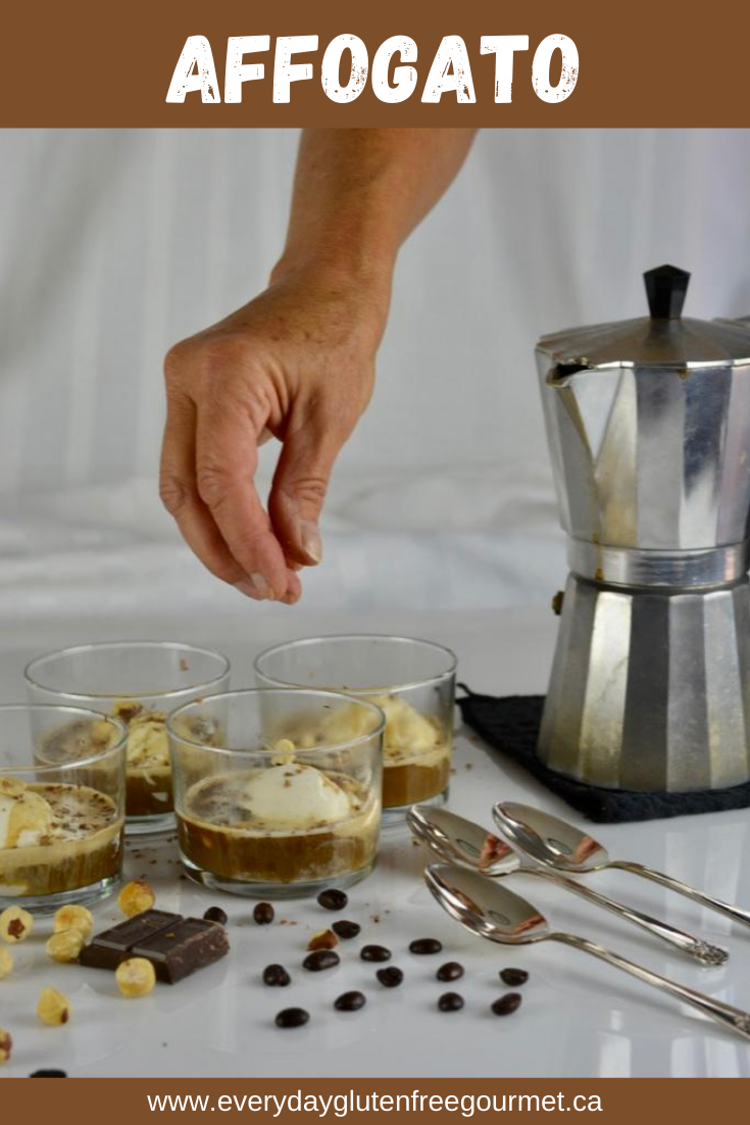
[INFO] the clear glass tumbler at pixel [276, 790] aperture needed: 84 millimetres.
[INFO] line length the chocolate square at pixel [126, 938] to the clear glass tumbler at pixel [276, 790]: 88 millimetres.
